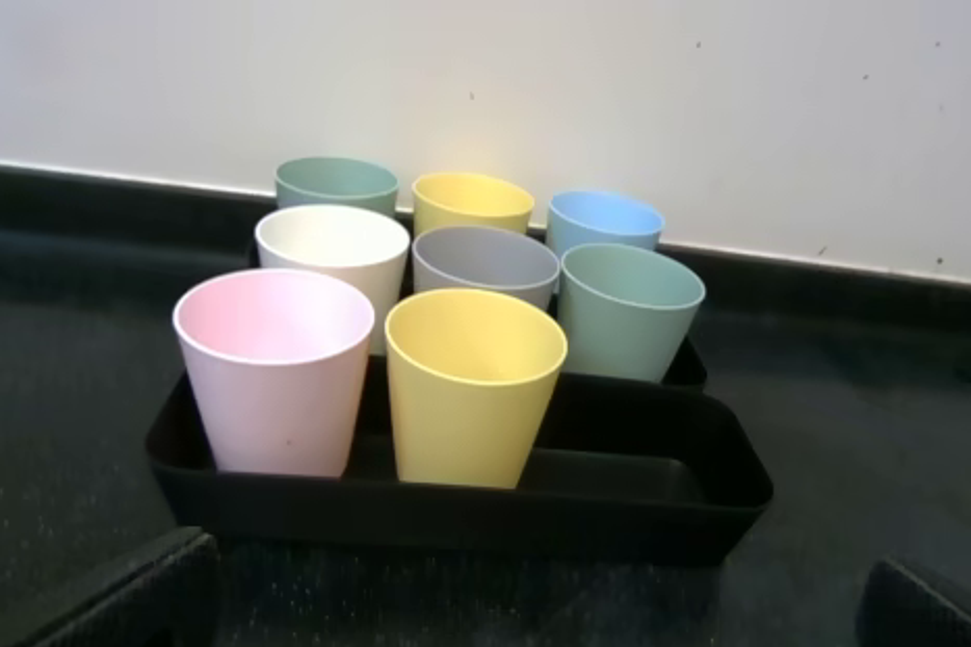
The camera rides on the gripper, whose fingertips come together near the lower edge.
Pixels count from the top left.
The green cup at 337,179: how far in front of the fingers, along the direction the hand points (centimetres)? Answer in a sentence.
The fingertips would come level with the green cup at 337,179 after a forward move of 36.5cm.

does the black tray at 587,510 fall within 36cm of gripper tips
Yes.

Depth reading at the yellow cup at 475,344 (centimetres)? Answer in a sentence.
The range from the camera to the yellow cup at 475,344 is 30.3cm.

Q: lateral offset of the yellow cup at 475,344 from the end effector's fingertips. In centimetres, please. Answer in a sentence.
Lining my fingers up with the yellow cup at 475,344 takes a sideways move of 2.7cm to the left.

My fingers vs the green cup at 337,179: how far apart, left to right (centimetres)? Answer in a sentence.
The arm's lateral step to align the jaws with the green cup at 337,179 is 13.1cm to the left.

Are my fingertips within 10cm of the pink cup at 273,325?
No.

